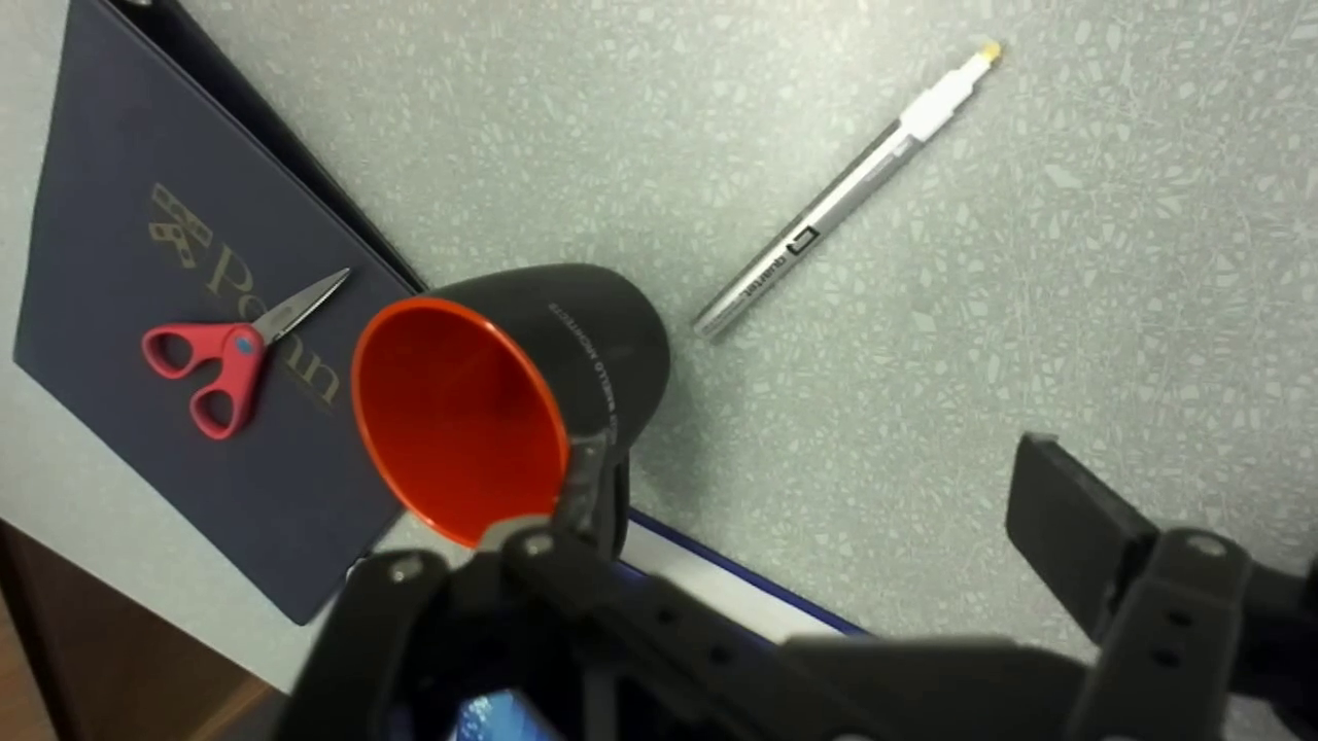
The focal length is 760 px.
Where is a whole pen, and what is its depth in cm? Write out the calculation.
Pixel: (839, 201)
Endpoints: (703, 336), (998, 43)
Apparent size = sqrt((998 - 703)^2 + (336 - 43)^2) = 416 px
True size: about 13.2 cm
Distance = focal length * true size / apparent size = 760 * 13.2 / 416 = 24.1 cm
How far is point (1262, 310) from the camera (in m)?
0.199
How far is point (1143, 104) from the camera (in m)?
0.195
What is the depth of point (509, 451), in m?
0.294
